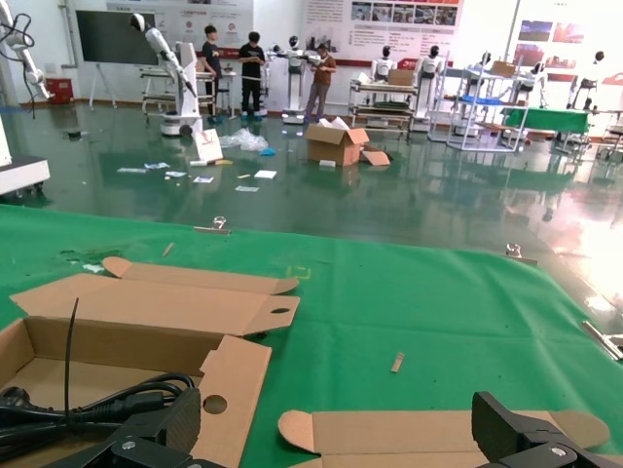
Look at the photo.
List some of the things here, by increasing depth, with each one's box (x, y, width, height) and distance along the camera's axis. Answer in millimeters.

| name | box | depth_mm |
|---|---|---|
| black power cable | [0, 298, 195, 164] | 308 |
| open brown cardboard box | [278, 410, 331, 58] | 340 |
| open brown cardboard box | [0, 257, 300, 211] | 396 |
| silver metal clip | [194, 216, 37, 19] | 793 |
| white paper sheet | [254, 170, 23, 9] | 3925 |
| open brown cardboard box | [305, 125, 64, 41] | 4284 |
| clear plastic bag | [219, 129, 50, 22] | 4849 |
| open brown cardboard box | [388, 69, 27, 18] | 5348 |
| blackboard | [76, 11, 82, 54] | 5789 |
| red box | [46, 78, 28, 26] | 5972 |

